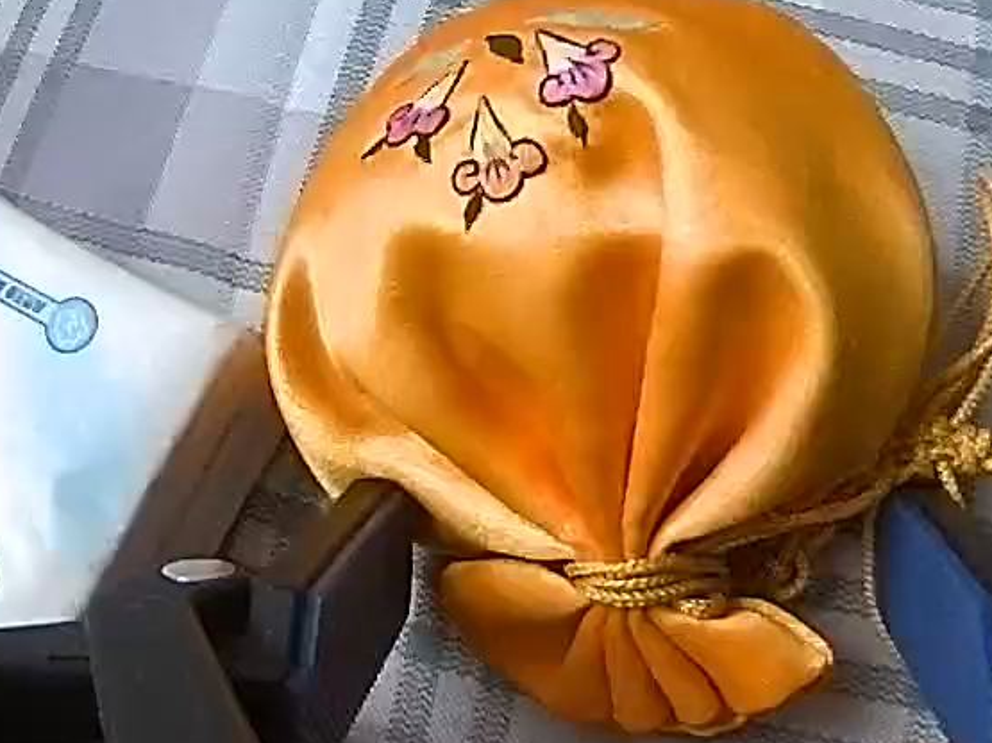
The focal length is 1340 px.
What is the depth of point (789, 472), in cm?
12.4
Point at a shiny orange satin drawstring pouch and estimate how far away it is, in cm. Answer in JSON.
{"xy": [597, 288], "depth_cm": 12.4}
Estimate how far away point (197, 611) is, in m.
0.095
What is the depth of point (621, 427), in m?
0.125
